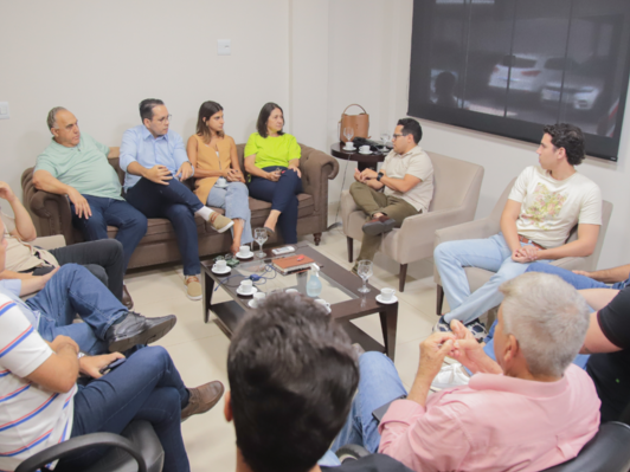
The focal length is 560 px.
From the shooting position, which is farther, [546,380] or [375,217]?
[375,217]

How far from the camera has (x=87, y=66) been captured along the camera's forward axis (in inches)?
167

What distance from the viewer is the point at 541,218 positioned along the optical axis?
125 inches

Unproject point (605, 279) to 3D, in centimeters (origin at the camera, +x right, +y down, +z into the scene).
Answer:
(141, 21, 270)

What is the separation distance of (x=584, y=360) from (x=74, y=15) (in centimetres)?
406

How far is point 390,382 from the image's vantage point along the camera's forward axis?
1835mm

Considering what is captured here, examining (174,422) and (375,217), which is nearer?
(174,422)

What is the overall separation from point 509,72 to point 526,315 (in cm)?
338

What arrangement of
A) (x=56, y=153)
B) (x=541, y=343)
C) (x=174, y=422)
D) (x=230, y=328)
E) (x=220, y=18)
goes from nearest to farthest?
(x=541, y=343), (x=174, y=422), (x=230, y=328), (x=56, y=153), (x=220, y=18)

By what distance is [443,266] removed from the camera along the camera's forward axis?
3241mm

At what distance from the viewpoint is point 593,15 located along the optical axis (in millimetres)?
3624

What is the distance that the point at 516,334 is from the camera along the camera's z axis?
135cm

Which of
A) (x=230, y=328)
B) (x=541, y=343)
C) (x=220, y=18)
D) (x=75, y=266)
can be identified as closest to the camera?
(x=541, y=343)

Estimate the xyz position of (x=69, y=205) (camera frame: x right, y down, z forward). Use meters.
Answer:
(-1.60, -0.20, 3.62)

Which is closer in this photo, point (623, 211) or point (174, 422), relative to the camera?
point (174, 422)

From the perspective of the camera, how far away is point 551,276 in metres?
1.41

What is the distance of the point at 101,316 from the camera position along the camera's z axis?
238cm

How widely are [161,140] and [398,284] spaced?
2.05 meters

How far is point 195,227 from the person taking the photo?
12.8 ft

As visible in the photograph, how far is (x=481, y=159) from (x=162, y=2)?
2.89m

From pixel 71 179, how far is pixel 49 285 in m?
1.55

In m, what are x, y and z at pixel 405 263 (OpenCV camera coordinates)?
(0.61, 0.18, 3.77)

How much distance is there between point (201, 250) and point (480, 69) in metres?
2.64
